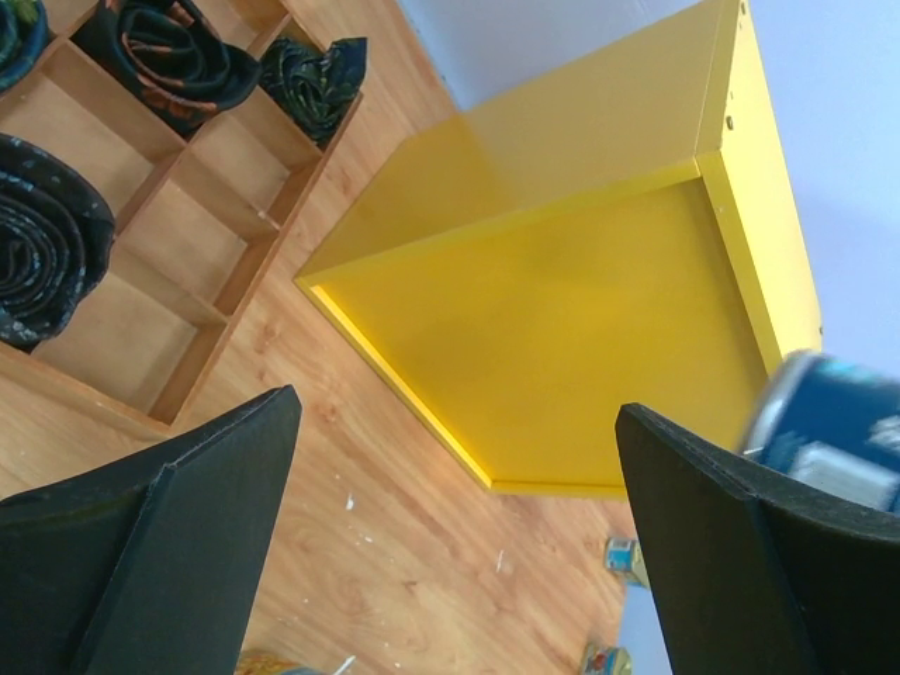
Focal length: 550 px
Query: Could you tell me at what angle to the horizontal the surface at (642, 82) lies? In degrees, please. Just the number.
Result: 89
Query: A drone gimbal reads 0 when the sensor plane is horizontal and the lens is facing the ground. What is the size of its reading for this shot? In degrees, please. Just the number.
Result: 51
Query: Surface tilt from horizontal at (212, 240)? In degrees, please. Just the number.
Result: 1
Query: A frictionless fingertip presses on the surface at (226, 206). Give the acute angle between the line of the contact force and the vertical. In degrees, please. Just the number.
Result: 88
